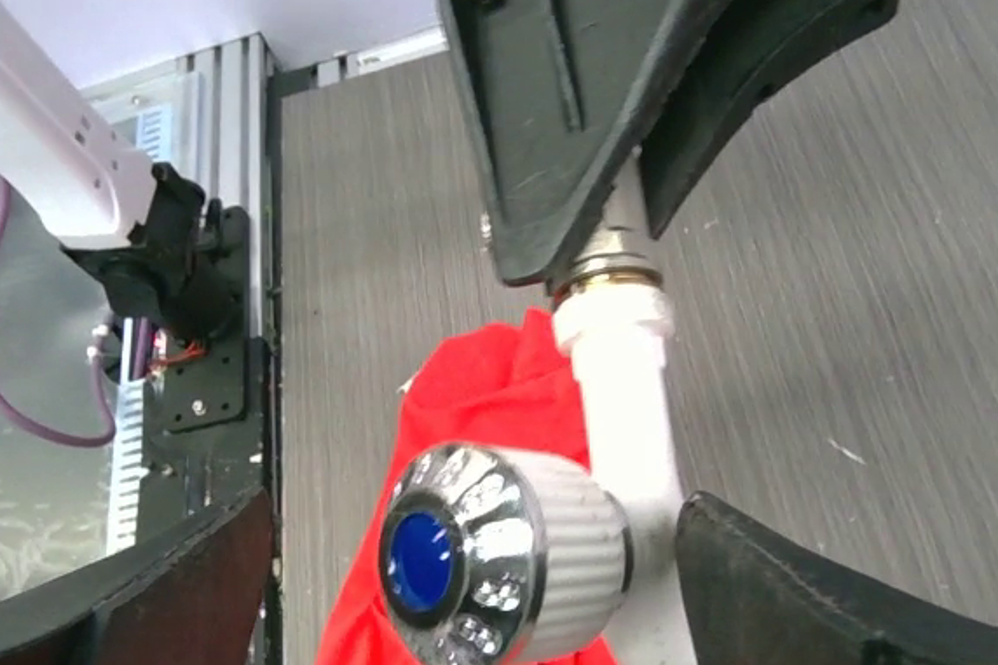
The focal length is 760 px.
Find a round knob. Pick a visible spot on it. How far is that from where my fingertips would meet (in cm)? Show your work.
Where the fingertips would meet: at (467, 508), depth ≈ 14.9 cm
Round knob: at (505, 538), depth ≈ 12.4 cm
Ahead = object depth − fingertip depth = 12.4 − 14.9 = -2.5 cm
Right of the fingertips ≈ 0.7 cm
Down from the fingertips ≈ 0.2 cm
Distance = √(ahead² + right² + down²) = √((-2.5)² + 0.7² + 0.2²) = 2.6 cm
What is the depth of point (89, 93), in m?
0.759
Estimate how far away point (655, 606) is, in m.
0.145
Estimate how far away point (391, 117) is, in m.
0.650
